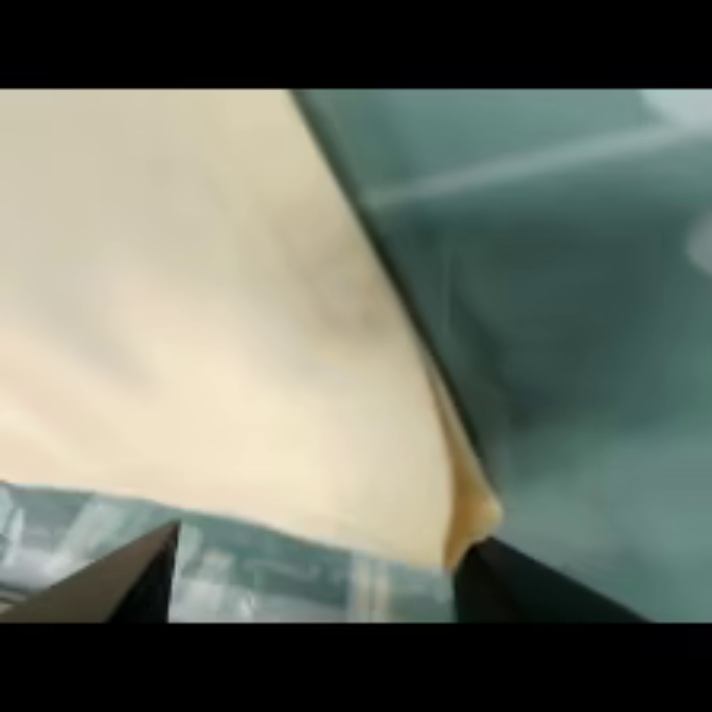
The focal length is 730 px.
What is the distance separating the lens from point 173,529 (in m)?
0.185

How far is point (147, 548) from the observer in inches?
6.65

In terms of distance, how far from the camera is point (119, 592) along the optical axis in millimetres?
146
